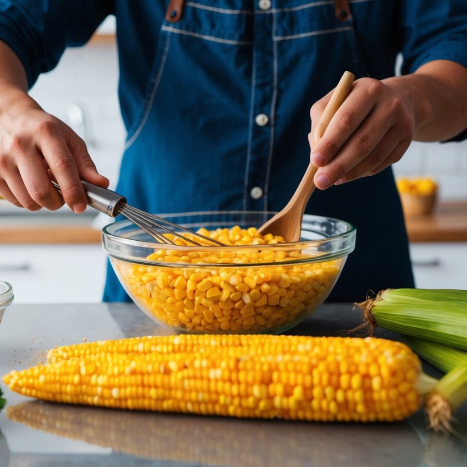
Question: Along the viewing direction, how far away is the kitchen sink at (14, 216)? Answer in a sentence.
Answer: Relative to the camera, the kitchen sink at (14, 216) sits at a depth of 1953mm.

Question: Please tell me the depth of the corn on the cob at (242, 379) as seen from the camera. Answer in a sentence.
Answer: The camera depth at the corn on the cob at (242, 379) is 719mm.

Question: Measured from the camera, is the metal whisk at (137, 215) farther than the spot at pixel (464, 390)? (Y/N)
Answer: Y.

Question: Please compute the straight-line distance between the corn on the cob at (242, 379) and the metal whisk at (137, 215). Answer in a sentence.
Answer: The distance separating the corn on the cob at (242, 379) and the metal whisk at (137, 215) is roughly 216mm.

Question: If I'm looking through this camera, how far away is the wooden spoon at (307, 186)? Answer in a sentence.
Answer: The picture puts the wooden spoon at (307, 186) at a depth of 911mm.

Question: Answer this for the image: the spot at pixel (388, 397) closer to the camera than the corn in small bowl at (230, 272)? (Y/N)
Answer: Y.

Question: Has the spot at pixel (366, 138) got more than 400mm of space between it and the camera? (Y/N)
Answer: Y.

